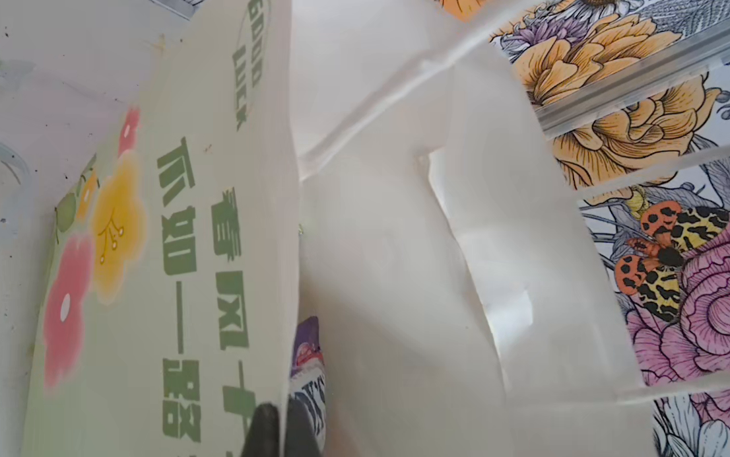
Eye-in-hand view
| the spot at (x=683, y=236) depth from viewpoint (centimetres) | 71.1 |
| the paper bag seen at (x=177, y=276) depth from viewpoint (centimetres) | 12.0 |
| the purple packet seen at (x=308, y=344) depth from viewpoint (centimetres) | 25.2 |
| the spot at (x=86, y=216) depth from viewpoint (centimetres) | 18.6 |
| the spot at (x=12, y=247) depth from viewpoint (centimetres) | 25.2 |
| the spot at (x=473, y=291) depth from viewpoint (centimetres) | 22.2 |
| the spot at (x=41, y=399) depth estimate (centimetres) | 20.1 |
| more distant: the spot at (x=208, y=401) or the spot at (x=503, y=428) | spot at (x=503, y=428) |
